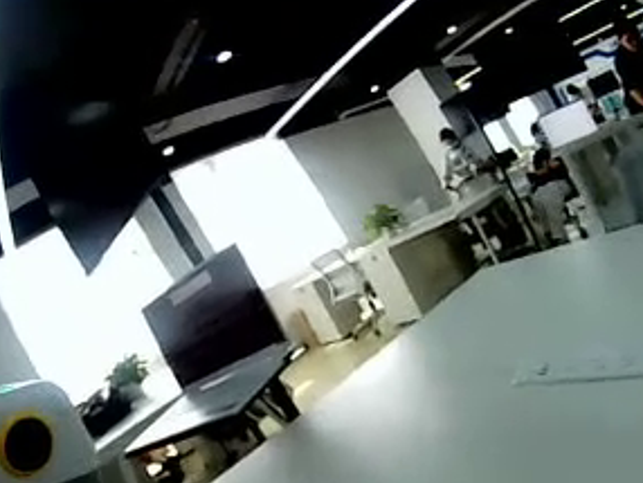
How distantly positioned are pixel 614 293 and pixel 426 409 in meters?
0.357

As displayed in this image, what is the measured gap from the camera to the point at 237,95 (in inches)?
175.89

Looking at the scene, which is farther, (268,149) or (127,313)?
(268,149)

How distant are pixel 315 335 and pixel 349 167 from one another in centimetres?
214.5

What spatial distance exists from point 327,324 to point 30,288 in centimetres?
288.5

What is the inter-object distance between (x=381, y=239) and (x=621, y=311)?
3.742 meters

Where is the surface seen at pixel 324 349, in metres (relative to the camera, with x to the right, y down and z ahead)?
(0.040, 1.090, 4.751)

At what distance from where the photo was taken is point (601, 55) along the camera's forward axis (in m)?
5.166

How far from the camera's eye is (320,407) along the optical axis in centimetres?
84.4

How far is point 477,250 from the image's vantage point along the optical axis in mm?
4517

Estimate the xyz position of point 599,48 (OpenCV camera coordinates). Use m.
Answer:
(3.623, -2.764, 5.182)

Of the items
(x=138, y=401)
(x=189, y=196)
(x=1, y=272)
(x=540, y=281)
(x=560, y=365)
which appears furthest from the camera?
(x=189, y=196)

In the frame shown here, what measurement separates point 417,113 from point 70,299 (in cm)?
461.1

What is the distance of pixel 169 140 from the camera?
4.892 m

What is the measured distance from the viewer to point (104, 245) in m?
1.034

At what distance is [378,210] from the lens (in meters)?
4.787

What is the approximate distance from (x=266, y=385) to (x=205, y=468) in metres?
2.385

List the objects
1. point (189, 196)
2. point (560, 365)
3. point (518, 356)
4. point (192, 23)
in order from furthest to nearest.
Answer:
point (189, 196) > point (192, 23) > point (518, 356) > point (560, 365)

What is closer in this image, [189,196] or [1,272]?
[1,272]

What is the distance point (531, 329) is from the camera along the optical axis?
2.281ft

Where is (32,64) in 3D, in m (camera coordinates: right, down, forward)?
(-1.758, -1.268, 2.531)

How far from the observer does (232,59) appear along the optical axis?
4.243m

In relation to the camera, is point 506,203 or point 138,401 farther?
point 506,203
